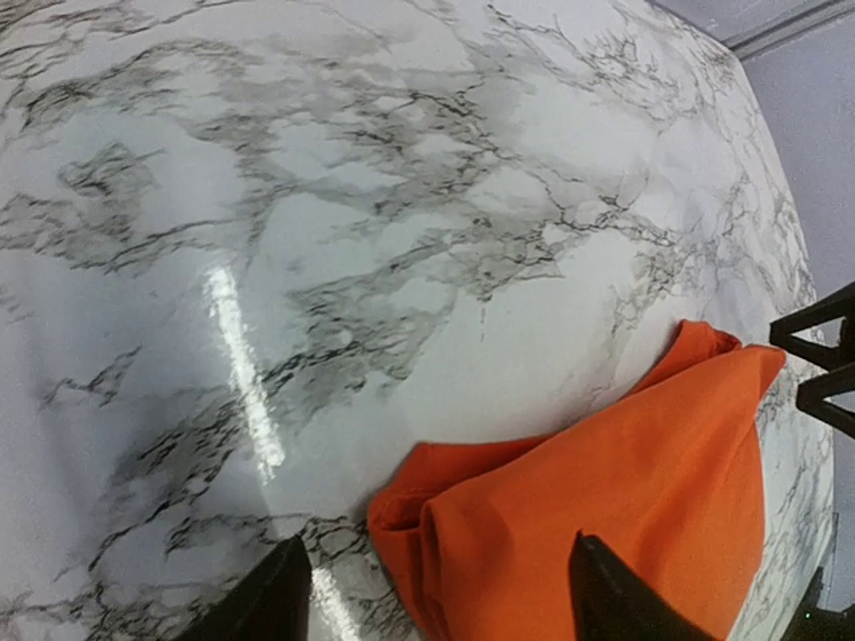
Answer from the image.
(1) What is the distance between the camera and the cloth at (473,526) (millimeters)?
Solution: 120 millimetres
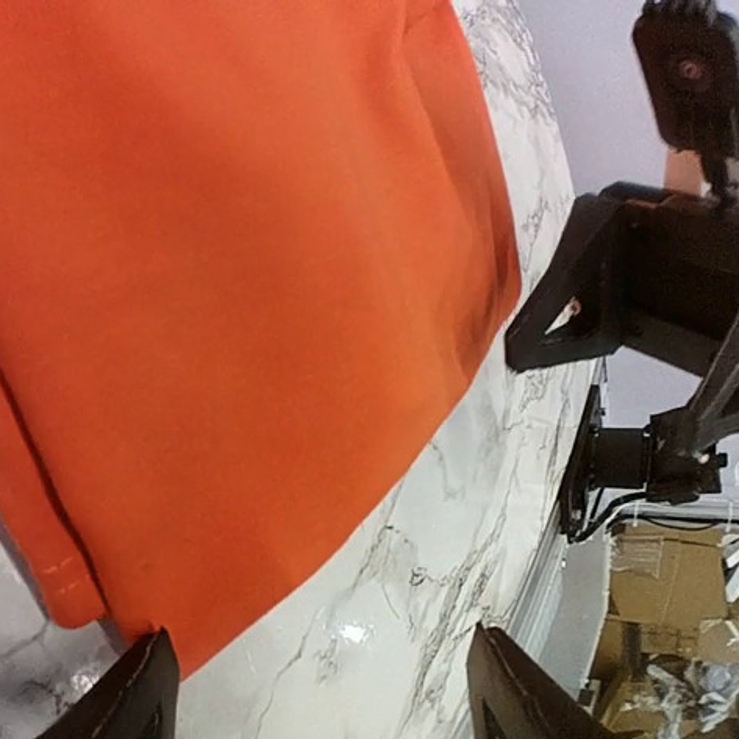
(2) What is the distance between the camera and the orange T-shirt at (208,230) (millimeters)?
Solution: 100 millimetres
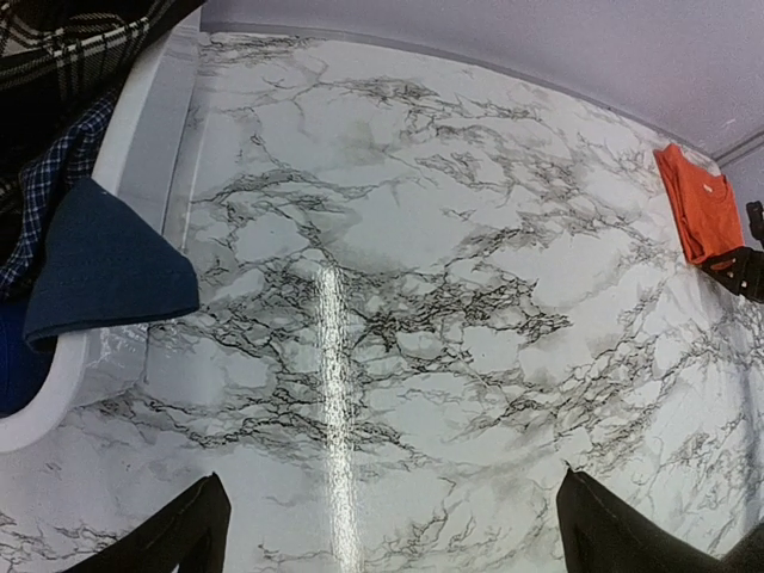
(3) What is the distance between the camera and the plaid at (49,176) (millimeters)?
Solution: 112 millimetres
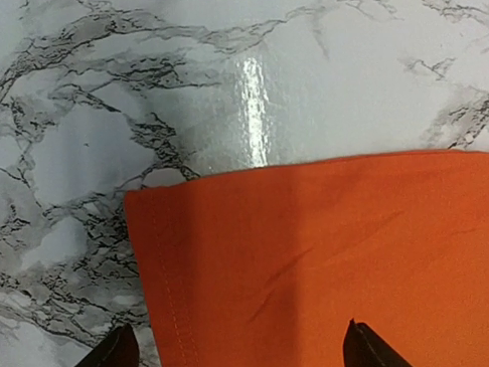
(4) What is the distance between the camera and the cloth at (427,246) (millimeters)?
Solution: 151 millimetres
